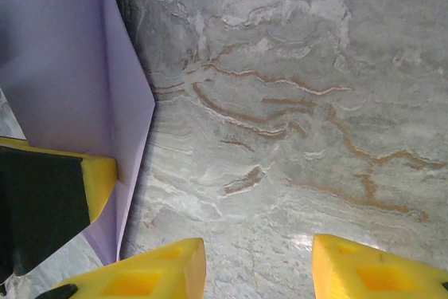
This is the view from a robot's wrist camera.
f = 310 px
Lining up the fingers on the pale lilac paper plane at <73, 81> means moving them 0.103m left and 0.024m up.
